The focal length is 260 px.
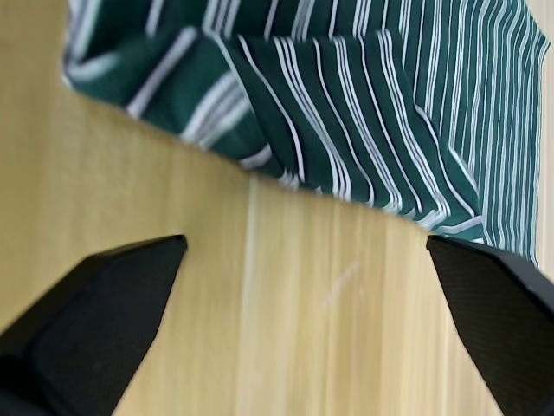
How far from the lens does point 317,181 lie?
0.15 meters

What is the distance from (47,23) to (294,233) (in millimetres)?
129

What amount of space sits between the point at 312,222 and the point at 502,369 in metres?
0.10

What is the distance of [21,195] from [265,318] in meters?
0.11

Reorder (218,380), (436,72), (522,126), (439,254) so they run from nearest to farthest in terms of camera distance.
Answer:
(439,254), (218,380), (436,72), (522,126)

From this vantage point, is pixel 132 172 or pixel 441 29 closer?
pixel 132 172

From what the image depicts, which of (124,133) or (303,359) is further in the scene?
(303,359)

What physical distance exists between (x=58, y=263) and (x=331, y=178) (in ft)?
0.42

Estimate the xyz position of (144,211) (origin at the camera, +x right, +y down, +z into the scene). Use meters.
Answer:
(-0.055, -0.005, 0.105)

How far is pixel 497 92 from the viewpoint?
10.51 inches

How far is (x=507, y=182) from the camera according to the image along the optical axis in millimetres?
281

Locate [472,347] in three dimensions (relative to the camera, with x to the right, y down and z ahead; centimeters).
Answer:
(5.3, 3.4, 7.3)

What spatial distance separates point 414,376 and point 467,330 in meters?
0.16

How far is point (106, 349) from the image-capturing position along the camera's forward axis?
2.30 inches

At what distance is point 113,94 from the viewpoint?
10.0 centimetres

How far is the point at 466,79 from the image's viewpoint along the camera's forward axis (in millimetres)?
233

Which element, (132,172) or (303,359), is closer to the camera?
(132,172)

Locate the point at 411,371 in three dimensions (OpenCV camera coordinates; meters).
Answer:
(0.100, 0.113, 0.201)

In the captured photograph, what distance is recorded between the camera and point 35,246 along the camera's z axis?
3.49 inches

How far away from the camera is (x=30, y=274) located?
0.09 meters

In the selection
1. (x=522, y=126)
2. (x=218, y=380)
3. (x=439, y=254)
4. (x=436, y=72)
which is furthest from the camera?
(x=522, y=126)

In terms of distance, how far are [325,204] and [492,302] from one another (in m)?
0.10

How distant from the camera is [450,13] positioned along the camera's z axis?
0.22 meters
